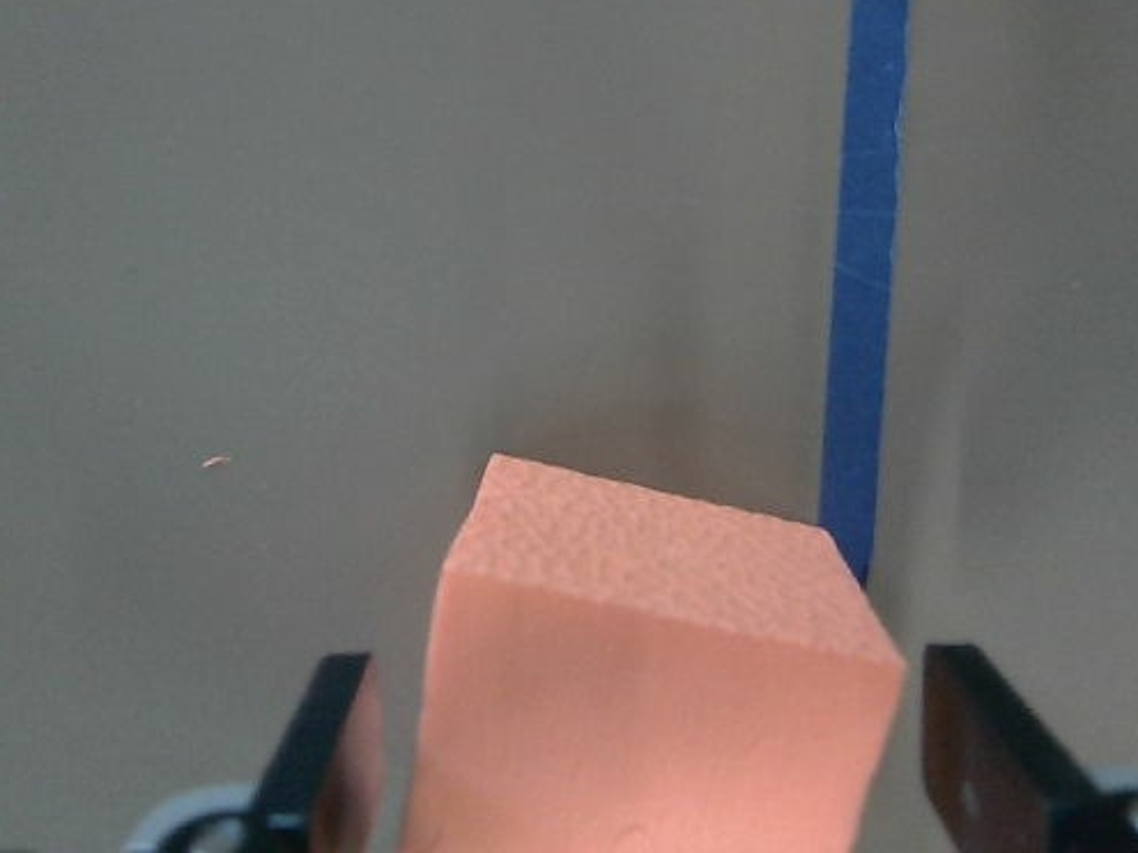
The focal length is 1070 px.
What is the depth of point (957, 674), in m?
0.15
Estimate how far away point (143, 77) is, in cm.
18.4
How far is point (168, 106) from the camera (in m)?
0.18
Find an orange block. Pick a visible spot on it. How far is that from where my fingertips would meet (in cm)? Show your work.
Where the fingertips would meet: pixel (645, 689), depth: about 16.0 cm
Orange block: pixel (665, 674), depth: about 12.7 cm
Forward = object depth - fingertip depth = 12.7 - 16.0 = -3.3 cm
Right of the fingertips: about 0.0 cm
Down from the fingertips: about -1.4 cm
Straight-line distance = sqrt(forward^2 + right^2 + down^2) = sqrt((-3.3)^2 + 0.0^2 + (-1.4)^2) = 3.6 cm
